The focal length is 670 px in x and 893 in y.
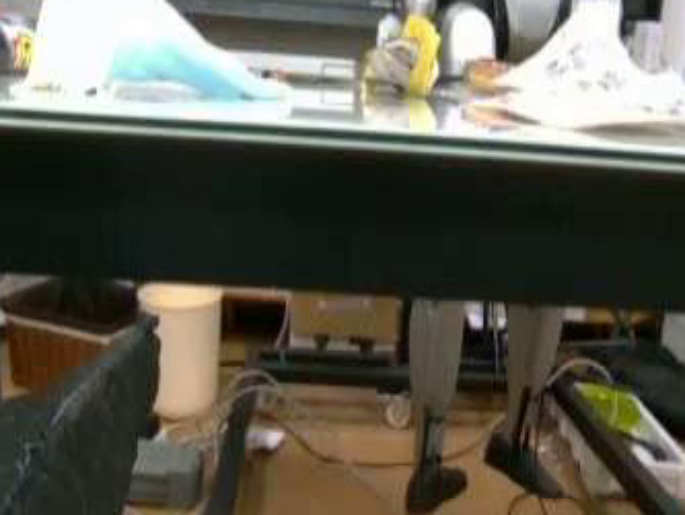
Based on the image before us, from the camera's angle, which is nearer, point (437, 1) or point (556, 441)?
point (437, 1)

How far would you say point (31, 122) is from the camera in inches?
9.23

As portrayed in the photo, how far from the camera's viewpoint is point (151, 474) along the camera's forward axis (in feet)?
5.105

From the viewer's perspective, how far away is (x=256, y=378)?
178.1 centimetres

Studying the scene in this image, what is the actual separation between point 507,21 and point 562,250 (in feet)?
3.071

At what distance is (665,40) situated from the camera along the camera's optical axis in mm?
2356

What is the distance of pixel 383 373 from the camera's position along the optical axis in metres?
1.966

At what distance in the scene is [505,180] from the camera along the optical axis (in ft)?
0.765

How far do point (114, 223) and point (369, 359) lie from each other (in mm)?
1830

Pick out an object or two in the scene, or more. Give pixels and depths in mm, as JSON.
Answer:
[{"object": "mask", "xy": [151, 69], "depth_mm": 314}]

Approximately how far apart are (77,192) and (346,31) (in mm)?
2372

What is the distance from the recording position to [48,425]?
9.1 centimetres

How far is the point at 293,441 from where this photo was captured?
188.8 cm

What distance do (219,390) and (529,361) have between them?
1.081m

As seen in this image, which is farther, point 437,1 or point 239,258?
point 437,1

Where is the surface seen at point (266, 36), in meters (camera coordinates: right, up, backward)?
(-0.270, 0.593, -2.489)

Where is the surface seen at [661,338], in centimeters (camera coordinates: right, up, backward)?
(117.3, -22.3, -238.2)

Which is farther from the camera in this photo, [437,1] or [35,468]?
[437,1]
